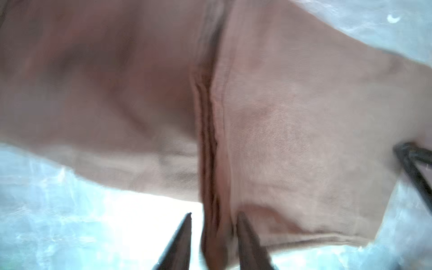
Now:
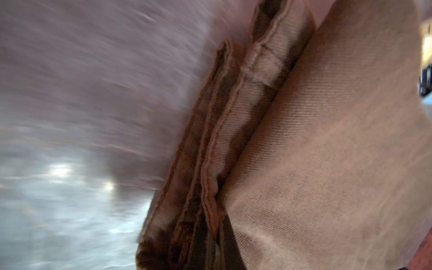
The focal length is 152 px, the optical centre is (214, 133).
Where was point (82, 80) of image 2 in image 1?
out of view
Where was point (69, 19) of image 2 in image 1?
out of view
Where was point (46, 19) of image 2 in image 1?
out of view
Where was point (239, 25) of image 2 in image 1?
out of view
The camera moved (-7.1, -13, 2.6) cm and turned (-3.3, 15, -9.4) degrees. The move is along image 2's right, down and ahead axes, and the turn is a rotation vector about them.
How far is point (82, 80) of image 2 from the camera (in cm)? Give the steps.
Match in image 1: out of view, so can't triangulate
Estimated depth: about 7.3 cm
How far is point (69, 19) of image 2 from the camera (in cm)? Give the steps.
Match in image 1: out of view, so can't triangulate
Estimated depth: about 6.7 cm
